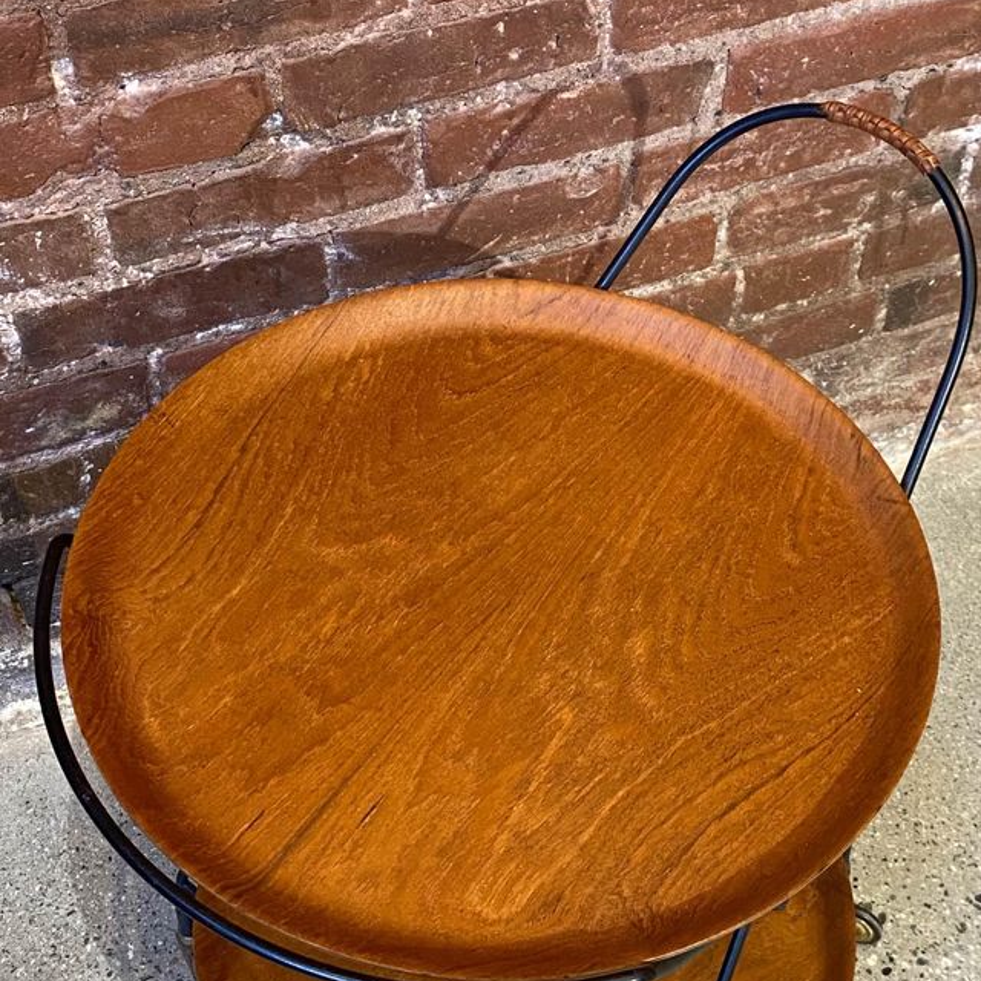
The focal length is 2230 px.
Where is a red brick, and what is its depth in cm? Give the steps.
Pixel: (172, 305)
Endpoints: (22, 339), (322, 269)
Size in pixels = sqrt((322 - 22)^2 + (339 - 269)^2) = 308 px
Physical size ≈ 20.8 cm
Distance = focal length * physical size / size in pixels = 2230 * 20.8 / 308 = 150.6 cm
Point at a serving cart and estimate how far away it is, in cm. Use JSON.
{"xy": [505, 728], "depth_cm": 122.3}
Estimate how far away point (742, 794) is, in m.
1.199
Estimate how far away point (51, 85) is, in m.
1.357
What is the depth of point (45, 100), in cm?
136.1
